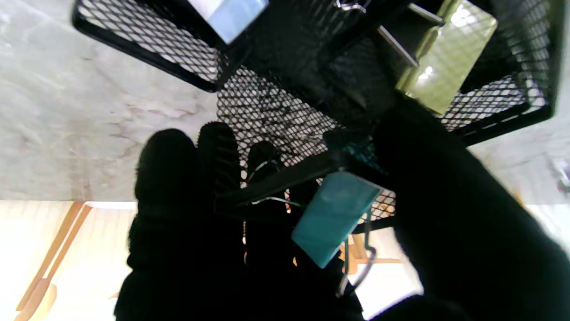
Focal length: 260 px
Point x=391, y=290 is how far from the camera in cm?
approx. 38.6 centimetres
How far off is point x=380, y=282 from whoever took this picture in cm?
approx. 38.9 centimetres
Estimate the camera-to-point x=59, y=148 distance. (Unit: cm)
approx. 20.4 centimetres
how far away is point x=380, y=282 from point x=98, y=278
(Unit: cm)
approx. 38.1 centimetres
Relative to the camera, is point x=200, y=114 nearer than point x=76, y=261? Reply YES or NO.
YES
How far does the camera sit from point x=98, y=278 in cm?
approx. 28.5 centimetres
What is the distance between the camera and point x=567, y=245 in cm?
approx. 66.1 centimetres
